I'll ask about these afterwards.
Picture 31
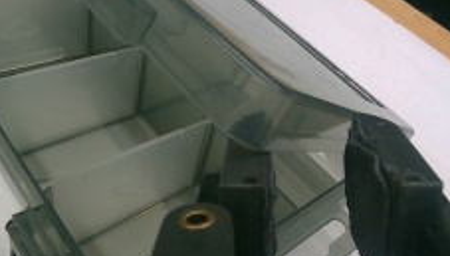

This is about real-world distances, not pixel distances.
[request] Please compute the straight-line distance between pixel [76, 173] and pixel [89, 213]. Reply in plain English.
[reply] Straight line: 2.6 cm.
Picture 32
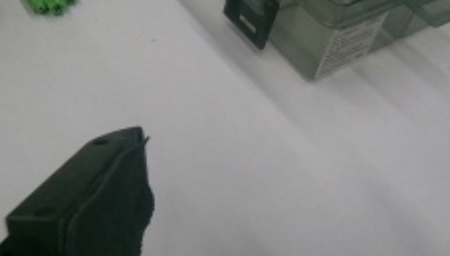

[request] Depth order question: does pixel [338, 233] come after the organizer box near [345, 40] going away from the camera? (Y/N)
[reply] N
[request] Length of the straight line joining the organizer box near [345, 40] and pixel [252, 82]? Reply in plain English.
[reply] About 4.2 cm apart.
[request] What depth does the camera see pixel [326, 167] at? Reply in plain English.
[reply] Depth: 16.1 cm.
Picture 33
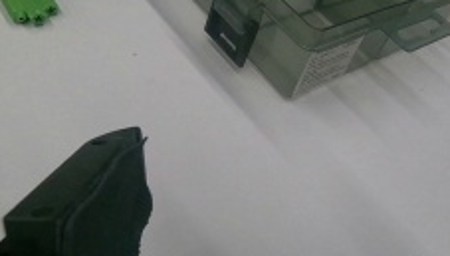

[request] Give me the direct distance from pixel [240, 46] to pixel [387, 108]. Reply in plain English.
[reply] Just about 7.8 cm.
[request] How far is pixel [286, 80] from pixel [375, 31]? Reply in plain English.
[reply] It's about 4.4 cm.
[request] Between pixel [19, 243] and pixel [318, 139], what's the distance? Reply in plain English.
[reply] Looks like 13.7 cm.
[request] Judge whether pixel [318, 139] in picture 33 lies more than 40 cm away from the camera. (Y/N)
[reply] N
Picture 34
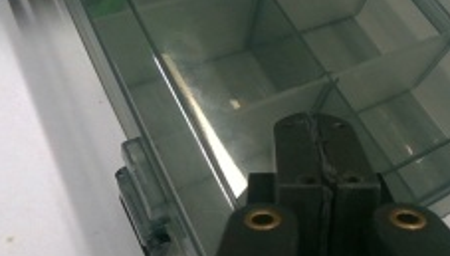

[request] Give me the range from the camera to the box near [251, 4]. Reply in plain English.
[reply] Close to 16.6 cm.
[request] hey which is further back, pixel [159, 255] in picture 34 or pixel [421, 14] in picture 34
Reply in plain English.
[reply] Pixel [421, 14] in picture 34.
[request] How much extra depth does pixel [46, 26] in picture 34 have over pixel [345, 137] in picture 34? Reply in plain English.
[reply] Around 9.8 cm, I think.
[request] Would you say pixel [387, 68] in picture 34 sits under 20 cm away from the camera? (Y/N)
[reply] Y
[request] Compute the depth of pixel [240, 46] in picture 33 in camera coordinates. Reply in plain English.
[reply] That's 18.7 cm.
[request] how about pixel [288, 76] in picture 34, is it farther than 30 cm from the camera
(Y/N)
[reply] N
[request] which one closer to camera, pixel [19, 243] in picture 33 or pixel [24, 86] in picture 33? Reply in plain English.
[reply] Pixel [19, 243] in picture 33 is nearer the lens.
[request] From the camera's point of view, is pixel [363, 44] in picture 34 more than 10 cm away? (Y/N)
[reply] Y
